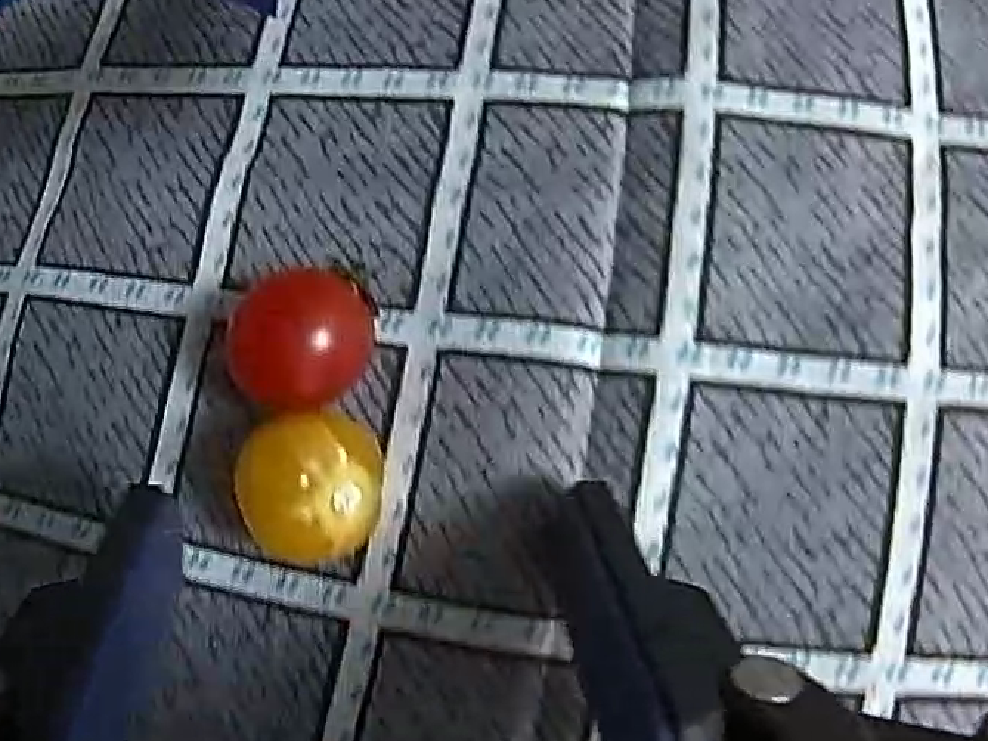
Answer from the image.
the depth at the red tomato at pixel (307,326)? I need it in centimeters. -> Approximately 12.9 centimeters
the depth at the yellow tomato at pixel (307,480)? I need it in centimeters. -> Approximately 12.1 centimeters
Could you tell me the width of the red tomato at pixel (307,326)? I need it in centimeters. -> Approximately 2.1 centimeters
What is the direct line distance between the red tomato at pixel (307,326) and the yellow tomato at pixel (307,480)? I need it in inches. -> Approximately 0.9 inches
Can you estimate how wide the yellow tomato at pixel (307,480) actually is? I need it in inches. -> Approximately 0.8 inches
